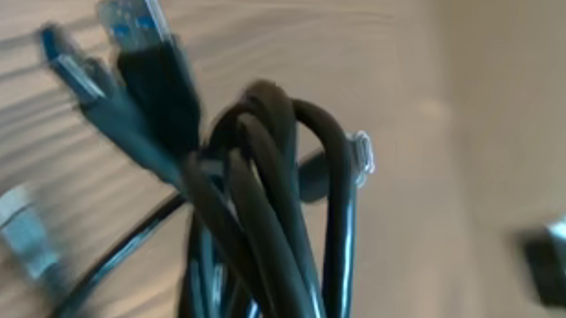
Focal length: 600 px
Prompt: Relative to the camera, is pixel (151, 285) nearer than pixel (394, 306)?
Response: Yes.

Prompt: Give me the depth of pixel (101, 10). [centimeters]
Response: 21.7 centimeters.

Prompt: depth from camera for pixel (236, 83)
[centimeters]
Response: 29.8 centimeters.

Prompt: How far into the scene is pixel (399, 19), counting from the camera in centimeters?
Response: 54.8 centimeters.

